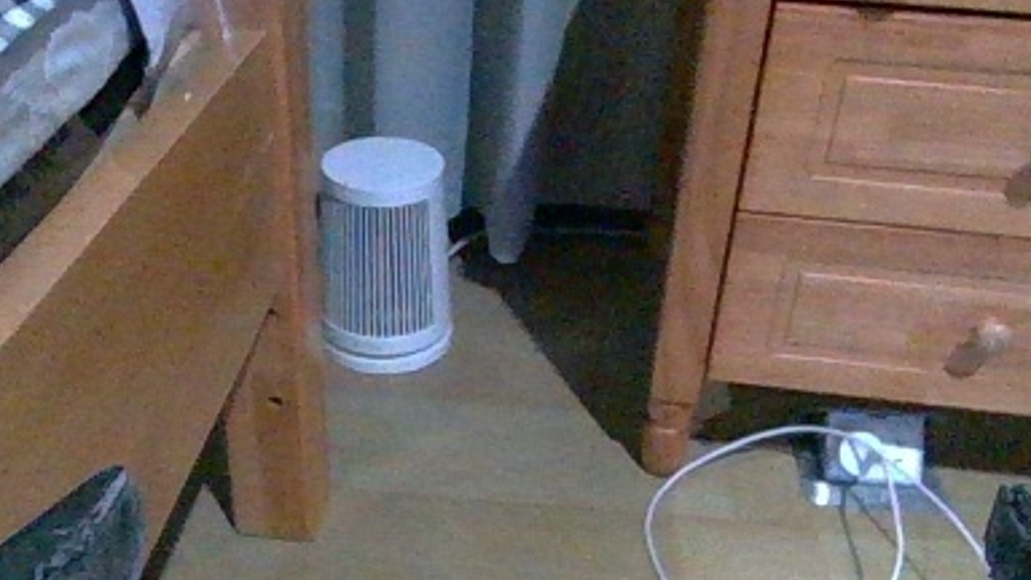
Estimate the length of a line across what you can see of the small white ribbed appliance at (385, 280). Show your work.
Physical span ~ 21.6 cm
Opposite edges: (381, 137), (388, 371)
Apparent span = sqrt((388 - 381)**2 + (371 - 137)**2) = 234 px
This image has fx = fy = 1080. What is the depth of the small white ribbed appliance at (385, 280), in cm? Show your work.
Distance = focal length * physical span / apparent span = 1080 * 21.6 / 234 = 99.7 cm
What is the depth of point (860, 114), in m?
0.697
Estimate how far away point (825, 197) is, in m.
0.732
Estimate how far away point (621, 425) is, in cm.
96.2
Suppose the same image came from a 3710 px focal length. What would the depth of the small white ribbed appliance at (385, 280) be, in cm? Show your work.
Distance = focal length * physical span / apparent span = 3710 * 21.6 / 234 = 342.5 cm
